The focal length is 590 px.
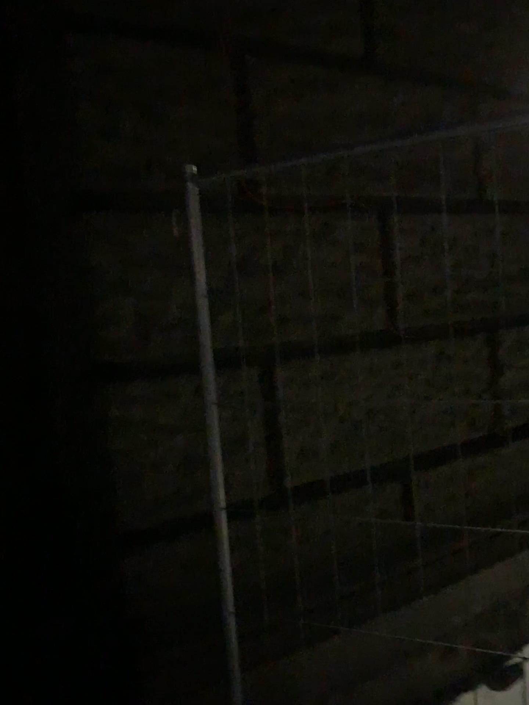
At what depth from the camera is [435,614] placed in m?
2.34

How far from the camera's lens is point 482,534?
2561 millimetres

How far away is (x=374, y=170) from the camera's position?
223 centimetres

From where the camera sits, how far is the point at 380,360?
7.38 feet

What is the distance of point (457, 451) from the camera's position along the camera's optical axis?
2521mm

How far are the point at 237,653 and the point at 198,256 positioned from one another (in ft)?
4.30

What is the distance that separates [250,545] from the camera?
1.98 meters

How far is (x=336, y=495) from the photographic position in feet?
7.08

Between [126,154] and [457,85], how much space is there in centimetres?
154

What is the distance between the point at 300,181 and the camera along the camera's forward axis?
81.4 inches

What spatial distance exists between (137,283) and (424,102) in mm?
1443

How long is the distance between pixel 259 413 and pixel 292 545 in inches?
19.3

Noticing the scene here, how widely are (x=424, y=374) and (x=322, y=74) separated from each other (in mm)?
1205

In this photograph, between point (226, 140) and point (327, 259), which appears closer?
point (226, 140)

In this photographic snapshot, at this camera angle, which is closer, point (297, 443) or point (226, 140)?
point (226, 140)

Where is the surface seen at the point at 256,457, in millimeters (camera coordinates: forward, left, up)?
(2010, 24, -384)

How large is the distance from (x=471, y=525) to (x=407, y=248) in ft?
4.04

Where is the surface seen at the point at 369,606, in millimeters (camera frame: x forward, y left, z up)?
(2201, -397, -978)

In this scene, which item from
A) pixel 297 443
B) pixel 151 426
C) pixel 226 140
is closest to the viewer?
pixel 151 426

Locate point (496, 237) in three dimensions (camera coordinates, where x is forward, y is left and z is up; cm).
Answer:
(261, -103, 48)

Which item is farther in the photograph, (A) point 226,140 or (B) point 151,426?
(A) point 226,140

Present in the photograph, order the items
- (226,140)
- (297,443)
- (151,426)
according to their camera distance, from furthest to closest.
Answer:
(297,443), (226,140), (151,426)

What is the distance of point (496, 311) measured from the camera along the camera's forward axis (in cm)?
264
